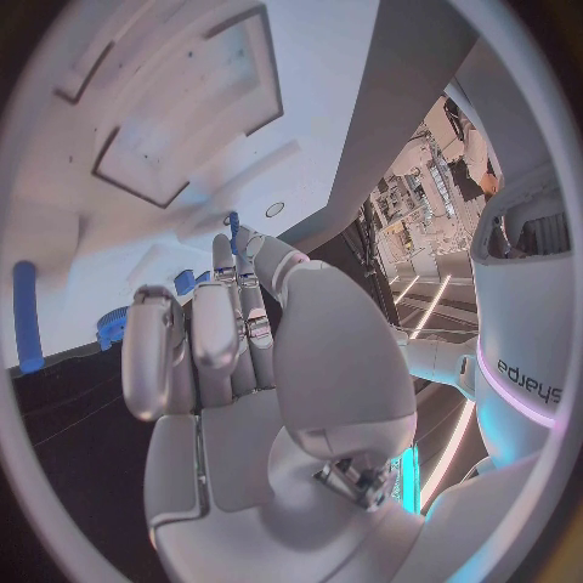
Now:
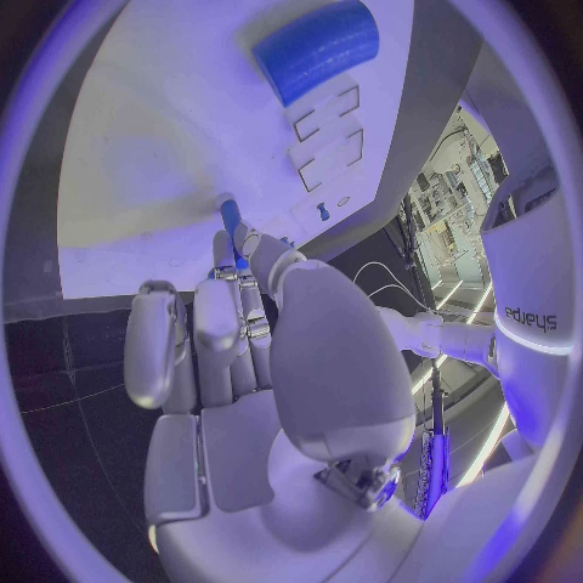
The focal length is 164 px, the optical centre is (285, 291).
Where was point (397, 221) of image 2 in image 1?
[356, 226]
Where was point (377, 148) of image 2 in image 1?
[327, 119]
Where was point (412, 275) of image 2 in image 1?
[372, 282]
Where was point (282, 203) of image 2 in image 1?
[151, 235]
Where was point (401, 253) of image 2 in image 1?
[360, 259]
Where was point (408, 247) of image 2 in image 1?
[368, 253]
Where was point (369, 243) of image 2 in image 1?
[324, 250]
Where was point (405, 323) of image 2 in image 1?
hidden
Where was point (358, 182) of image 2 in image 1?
[298, 181]
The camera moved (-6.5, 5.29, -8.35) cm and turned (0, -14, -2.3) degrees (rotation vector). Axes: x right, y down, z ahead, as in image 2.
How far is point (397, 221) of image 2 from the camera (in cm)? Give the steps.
In image 1: (356, 226)
Lens distortion: too large to triangulate
Estimated depth ≈ 69.9 cm
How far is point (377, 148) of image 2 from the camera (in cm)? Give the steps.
In image 1: (327, 119)
Lens distortion: too large to triangulate
Estimated depth ≈ 16.3 cm
